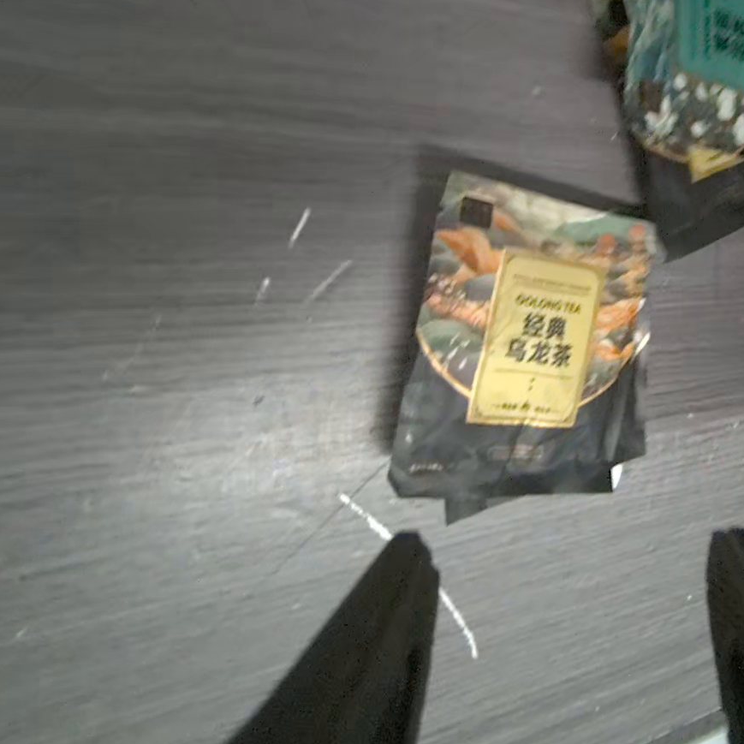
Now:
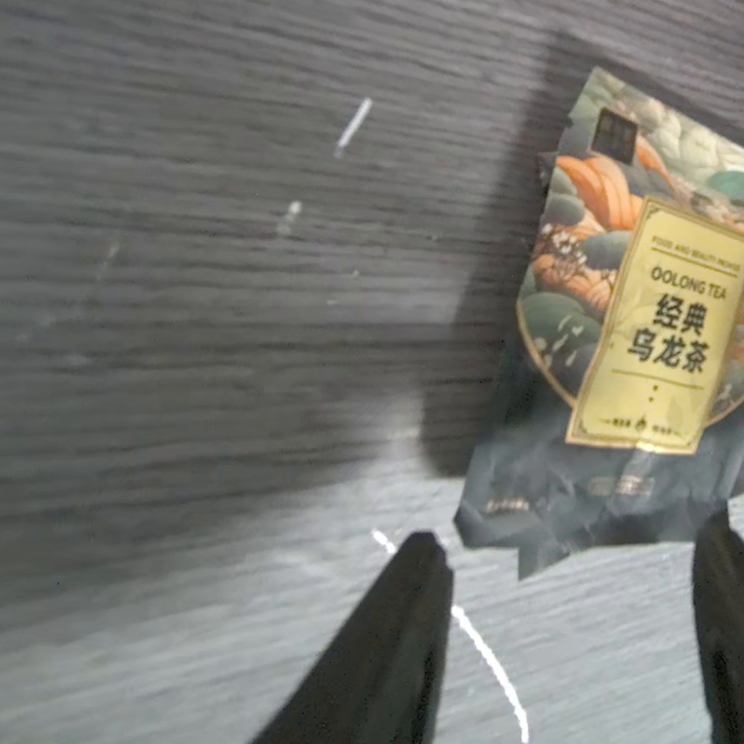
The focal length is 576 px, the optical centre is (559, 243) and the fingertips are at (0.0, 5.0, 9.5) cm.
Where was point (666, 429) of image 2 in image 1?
[546, 409]
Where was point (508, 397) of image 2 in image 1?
[419, 393]
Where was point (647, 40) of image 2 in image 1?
[503, 140]
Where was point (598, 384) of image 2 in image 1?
[486, 380]
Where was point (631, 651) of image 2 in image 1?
[556, 587]
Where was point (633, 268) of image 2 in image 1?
[501, 298]
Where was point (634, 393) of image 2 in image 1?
[516, 384]
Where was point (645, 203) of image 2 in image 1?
[504, 253]
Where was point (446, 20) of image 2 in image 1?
[355, 152]
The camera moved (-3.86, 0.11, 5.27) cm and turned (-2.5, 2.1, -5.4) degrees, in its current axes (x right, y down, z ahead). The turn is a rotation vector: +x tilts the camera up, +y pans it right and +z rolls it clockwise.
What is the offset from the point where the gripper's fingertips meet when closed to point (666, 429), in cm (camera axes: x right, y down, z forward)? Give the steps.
Same point in image 1: (546, 409)
Lens distortion: small
With the camera's turn undone = (546, 409) rotated by (2.5, -2.1, 5.4) degrees = (511, 380)
Parallax in x = 511 − 666 = -155 px
Pixels from centre = 511 − 559 = -48 px
Depth = (focal length × move right − pixels from centre × move ahead) / parallax = (576 × (-3.86) − (-48) × 5.27) / (-155) = (-2223.36 − (-252.96)) / (-155) = -1970.4 / (-155) = 12.7 cm
Right of the camera ≈ 2.4 cm
Down from the camera ≈ 3.8 cm
Offset = (right, down, depth) − fingertips = (2.4, 3.8, 12.7) − (0.0, 5.0, 9.5) = (2.4, -1.2, 3.2) cm
Between the fingers? no
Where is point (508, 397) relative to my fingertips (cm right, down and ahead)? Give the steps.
Same point in image 1: (419, 393)
Lens distortion: small
With the camera's turn undone = (419, 393) rotated by (2.5, -2.1, 5.4) degrees = (386, 353)
Parallax in x = 386 − 508 = -122 px
Pixels from centre = 386 − 559 = -173 px
Depth = (focal length × move right − pixels from centre × move ahead) / parallax = (576 × (-3.86) − (-173) × 5.27) / (-122) = (-2223.36 − (-911.71)) / (-122) = -1311.65 / (-122) = 10.8 cm
Right of the camera ≈ -0.9 cm
Down from the camera ≈ 2.7 cm
Offset = (right, down, depth) − fingertips = (-0.9, 2.7, 10.8) − (0.0, 5.0, 9.5) = (-0.9, -2.3, 1.3) cm
Between the fingers? no
